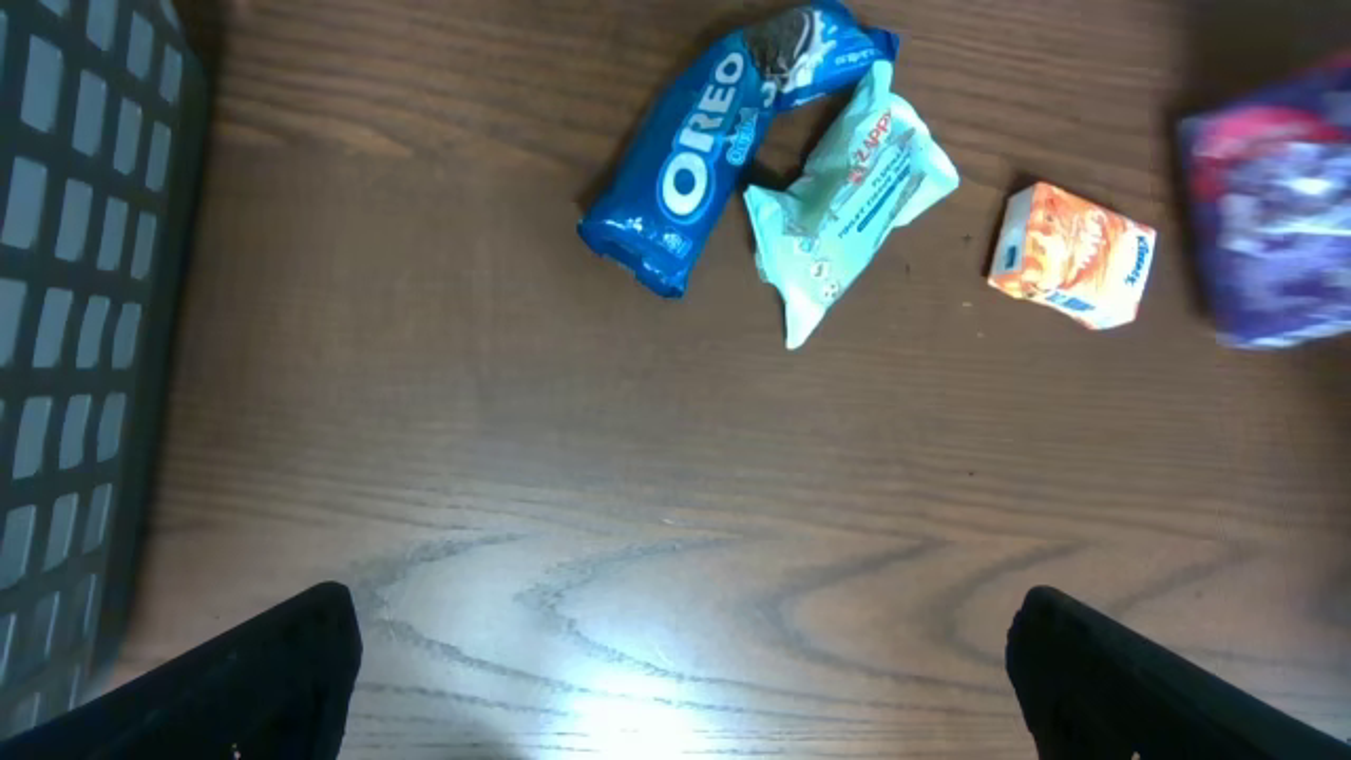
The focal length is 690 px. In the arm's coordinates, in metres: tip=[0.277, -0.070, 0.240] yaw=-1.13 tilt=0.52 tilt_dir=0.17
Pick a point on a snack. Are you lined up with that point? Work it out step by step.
Snack: at (879, 172)
Going straight down, the gripper lands at: (604, 468)
Offset right in the image ~ 0.121 m
Offset up in the image ~ 0.139 m
Image right, in the arm's axes = (cos(yaw), sin(yaw)) = (cos(-1.13), sin(-1.13)) = (0.427, -0.904)
Image up, in the arm's axes = (-sin(yaw), cos(yaw)) = (0.904, 0.427)
Move = offset right * image right + offset up * image up = 0.121 * (0.427, -0.904) + 0.139 * (0.904, 0.427) = (0.177, -0.050) m
Goal = tip + move = (0.277, -0.070) + (0.177, -0.050) = (0.454, -0.120) m
Distance to move = sqrt(0.177**2 + (-0.050)**2) = 0.184 m
Lined up (within 0.02 m)? 0.184 >= 0.02, so no
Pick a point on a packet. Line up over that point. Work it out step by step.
Packet: at (1263, 146)
Going straight down, the gripper lands at: (604, 468)
Offset right in the image ~ 0.332 m
Offset up in the image ~ 0.167 m
Image right, in the arm's axes = (cos(yaw), sin(yaw)) = (cos(-1.13), sin(-1.13)) = (0.427, -0.904)
Image up, in the arm's axes = (-sin(yaw), cos(yaw)) = (0.904, 0.427)
Move = offset right * image right + offset up * image up = 0.332 * (0.427, -0.904) + 0.167 * (0.904, 0.427) = (0.293, -0.229) m
Goal = tip + move = (0.277, -0.070) + (0.293, -0.229) = (0.570, -0.299) m
Distance to move = sqrt(0.293**2 + (-0.229)**2) = 0.372 m
Lined up before the move (within 0.02 m)? 0.372 >= 0.02, so no
